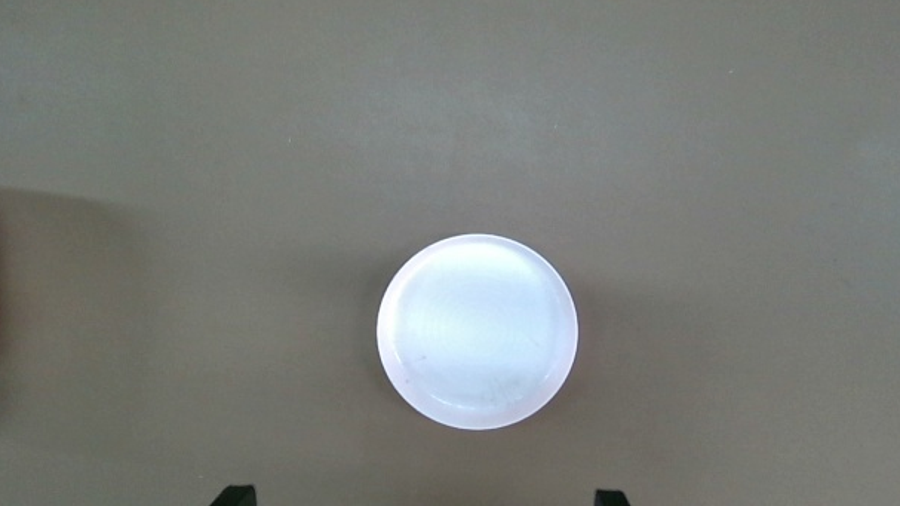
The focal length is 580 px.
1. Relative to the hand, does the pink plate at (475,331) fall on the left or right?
Right, as far as I can tell.
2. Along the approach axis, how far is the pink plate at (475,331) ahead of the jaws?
Looks like 15.0 inches.
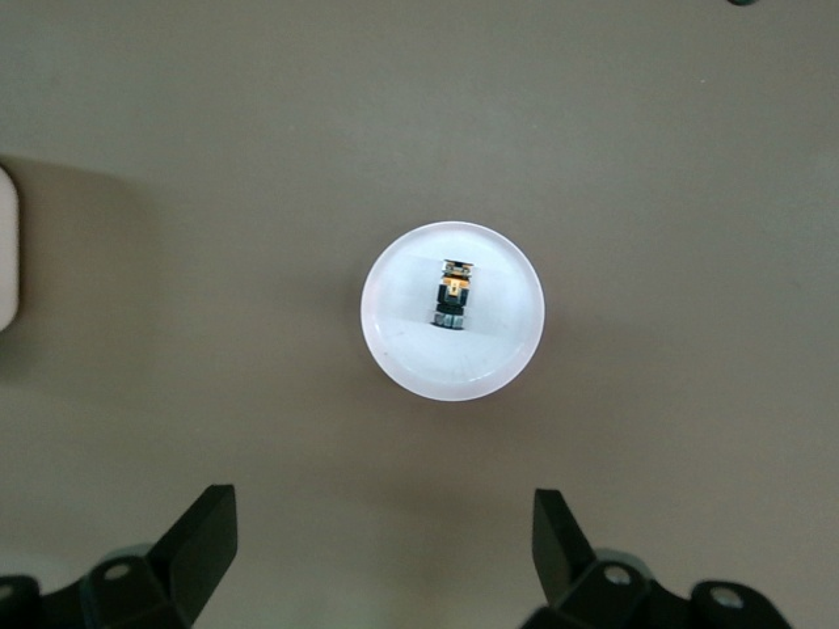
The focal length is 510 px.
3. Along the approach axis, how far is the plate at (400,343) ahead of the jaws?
Looks like 14.8 inches.
